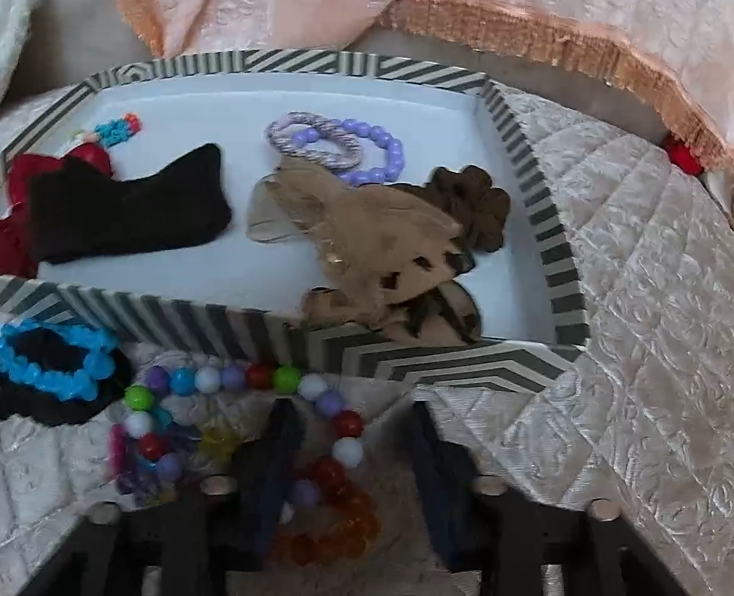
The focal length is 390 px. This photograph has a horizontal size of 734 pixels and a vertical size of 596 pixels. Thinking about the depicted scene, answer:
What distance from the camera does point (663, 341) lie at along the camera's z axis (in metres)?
0.155

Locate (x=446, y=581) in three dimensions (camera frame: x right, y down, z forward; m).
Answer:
(0.026, 0.085, 0.092)

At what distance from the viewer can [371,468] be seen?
0.114m

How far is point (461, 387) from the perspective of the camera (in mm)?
133

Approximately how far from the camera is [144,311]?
10.6 centimetres

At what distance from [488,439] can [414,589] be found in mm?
57

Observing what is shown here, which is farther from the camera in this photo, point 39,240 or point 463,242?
point 39,240

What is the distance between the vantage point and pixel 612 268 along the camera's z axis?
0.182m

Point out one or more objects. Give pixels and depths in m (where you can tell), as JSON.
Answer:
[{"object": "blue bead bracelet", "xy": [48, 366]}, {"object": "striped tray", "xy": [154, 310], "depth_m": 0.104}, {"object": "brown bow", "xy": [386, 235], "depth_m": 0.103}]

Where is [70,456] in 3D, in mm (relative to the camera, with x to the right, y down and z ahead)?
(-106, 56, 99)

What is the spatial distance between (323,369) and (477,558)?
8.1cm

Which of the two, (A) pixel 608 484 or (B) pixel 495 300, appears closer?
(A) pixel 608 484

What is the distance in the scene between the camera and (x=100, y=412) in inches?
4.32

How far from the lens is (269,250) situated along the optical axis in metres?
0.162

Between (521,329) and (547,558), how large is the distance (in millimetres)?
98

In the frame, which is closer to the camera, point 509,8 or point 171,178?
point 171,178

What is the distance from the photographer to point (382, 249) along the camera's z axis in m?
0.100

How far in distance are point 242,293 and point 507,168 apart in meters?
0.152
